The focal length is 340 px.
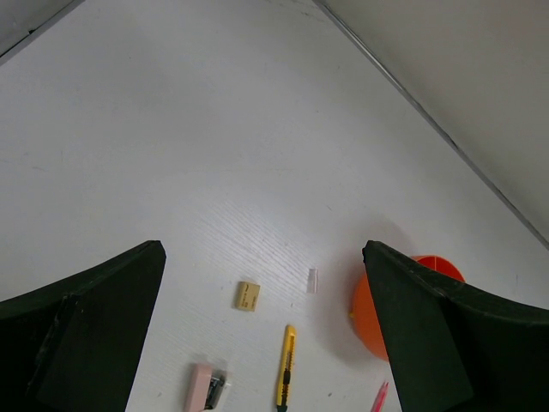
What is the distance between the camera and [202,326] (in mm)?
385

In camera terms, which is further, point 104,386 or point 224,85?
point 224,85

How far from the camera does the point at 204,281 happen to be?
1.294 feet

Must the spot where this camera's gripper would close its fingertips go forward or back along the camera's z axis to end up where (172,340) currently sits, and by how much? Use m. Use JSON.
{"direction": "forward", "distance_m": 0.220}

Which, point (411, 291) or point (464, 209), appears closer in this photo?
point (411, 291)

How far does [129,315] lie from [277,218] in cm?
34.0

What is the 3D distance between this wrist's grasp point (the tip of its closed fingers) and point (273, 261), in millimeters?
292

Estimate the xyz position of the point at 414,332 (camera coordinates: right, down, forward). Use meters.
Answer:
(0.040, 0.036, 0.097)

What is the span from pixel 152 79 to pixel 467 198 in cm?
57.6

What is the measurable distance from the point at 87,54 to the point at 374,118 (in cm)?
41.9

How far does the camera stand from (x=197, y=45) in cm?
43.7

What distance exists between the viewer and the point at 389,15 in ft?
1.713

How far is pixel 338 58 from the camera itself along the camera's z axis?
1.780ft

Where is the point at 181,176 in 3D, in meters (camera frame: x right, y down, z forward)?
(-0.114, -0.041, 0.401)

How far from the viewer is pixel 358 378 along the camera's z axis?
46.6cm

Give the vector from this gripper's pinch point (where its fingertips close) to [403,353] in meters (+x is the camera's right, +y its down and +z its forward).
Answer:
(0.046, 0.029, -0.043)

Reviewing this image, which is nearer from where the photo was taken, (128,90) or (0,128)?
(0,128)

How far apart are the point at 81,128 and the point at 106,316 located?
329 mm

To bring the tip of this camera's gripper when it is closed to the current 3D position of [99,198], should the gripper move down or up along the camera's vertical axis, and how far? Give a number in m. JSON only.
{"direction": "up", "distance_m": 0.029}

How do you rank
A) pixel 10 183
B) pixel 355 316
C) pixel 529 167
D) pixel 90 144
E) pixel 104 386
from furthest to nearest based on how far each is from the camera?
pixel 529 167
pixel 355 316
pixel 90 144
pixel 10 183
pixel 104 386

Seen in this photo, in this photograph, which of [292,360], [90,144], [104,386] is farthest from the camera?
[292,360]

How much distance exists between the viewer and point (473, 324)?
0.068m

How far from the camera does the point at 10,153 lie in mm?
329

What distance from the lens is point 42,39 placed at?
0.357 m

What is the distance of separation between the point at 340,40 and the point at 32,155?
47.2cm

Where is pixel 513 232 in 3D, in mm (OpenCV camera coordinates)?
(486, 44, 682)

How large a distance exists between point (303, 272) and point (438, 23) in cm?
41.8
